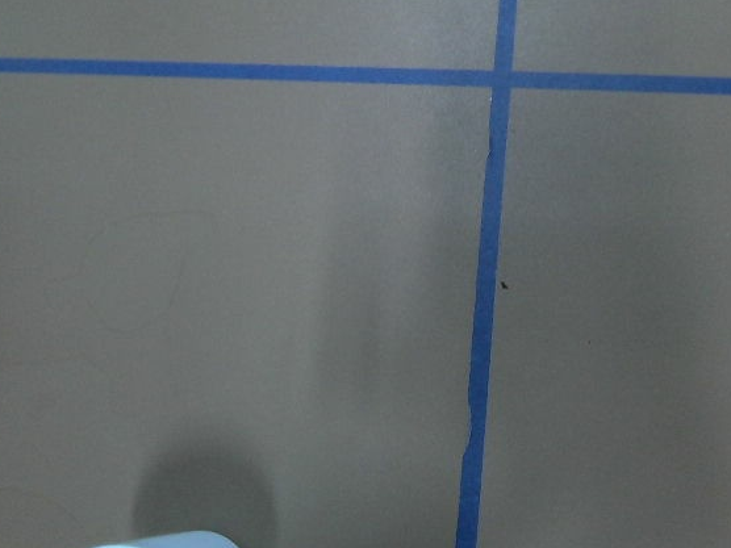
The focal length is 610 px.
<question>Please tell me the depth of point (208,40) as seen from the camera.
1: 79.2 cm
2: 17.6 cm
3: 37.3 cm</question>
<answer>3</answer>
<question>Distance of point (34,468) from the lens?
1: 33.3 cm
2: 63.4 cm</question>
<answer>1</answer>
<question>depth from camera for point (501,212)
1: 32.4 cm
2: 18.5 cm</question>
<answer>1</answer>
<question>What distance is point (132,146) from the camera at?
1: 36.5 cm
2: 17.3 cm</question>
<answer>1</answer>
